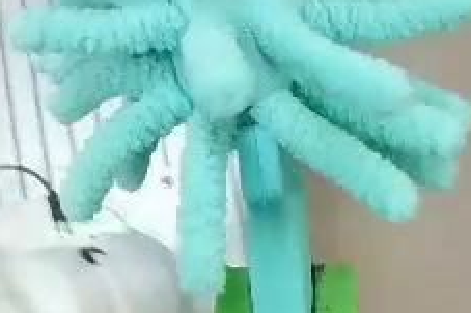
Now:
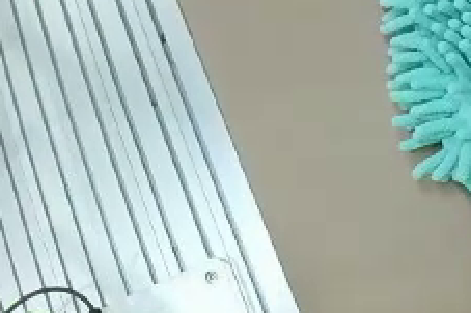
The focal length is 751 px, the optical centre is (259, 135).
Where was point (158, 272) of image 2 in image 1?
hidden
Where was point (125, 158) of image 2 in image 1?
hidden
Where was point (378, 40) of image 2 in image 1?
hidden
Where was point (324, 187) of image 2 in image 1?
hidden
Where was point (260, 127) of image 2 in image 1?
hidden
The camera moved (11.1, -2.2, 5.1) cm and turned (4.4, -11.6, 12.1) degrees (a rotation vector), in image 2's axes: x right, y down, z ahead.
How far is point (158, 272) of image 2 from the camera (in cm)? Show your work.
In image 1: hidden, so can't triangulate
Depth by eye ≈ 67.6 cm
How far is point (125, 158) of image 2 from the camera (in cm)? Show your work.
In image 1: hidden, so can't triangulate
Depth by eye ≈ 70.6 cm
